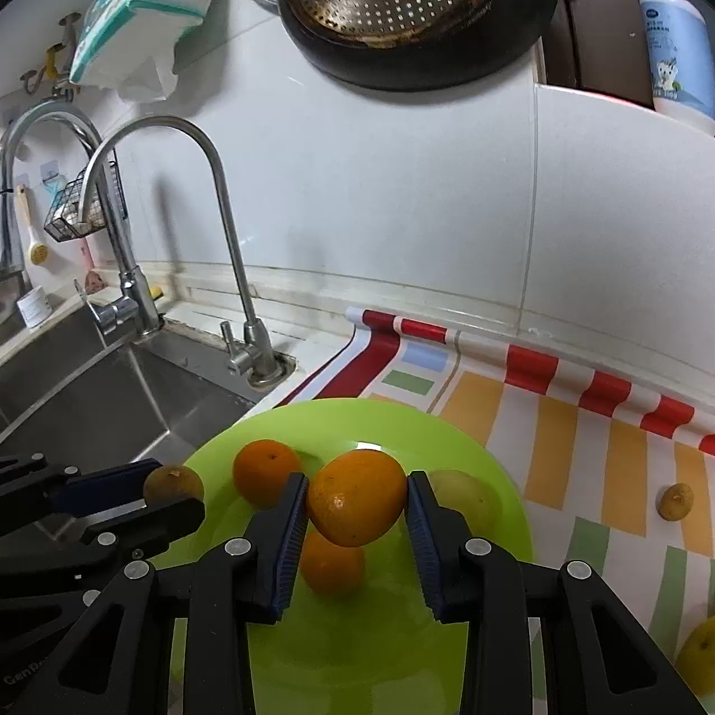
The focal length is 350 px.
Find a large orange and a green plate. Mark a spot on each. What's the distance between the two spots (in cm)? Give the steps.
Large orange: at (356, 497), depth: about 10.3 cm
Green plate: at (362, 662), depth: about 12.5 cm
Offset across the image: about 9.5 cm
Depth offset = 12.5 - 10.3 = 2.2 cm
Straight-line distance = sqrt(offset across the image^2 + depth offset^2) = sqrt(9.5^2 + 2.2^2) = 9.8 cm
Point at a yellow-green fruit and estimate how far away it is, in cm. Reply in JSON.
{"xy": [459, 492], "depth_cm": 14.9}
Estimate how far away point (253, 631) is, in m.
0.138
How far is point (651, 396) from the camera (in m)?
0.199
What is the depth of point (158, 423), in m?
0.539
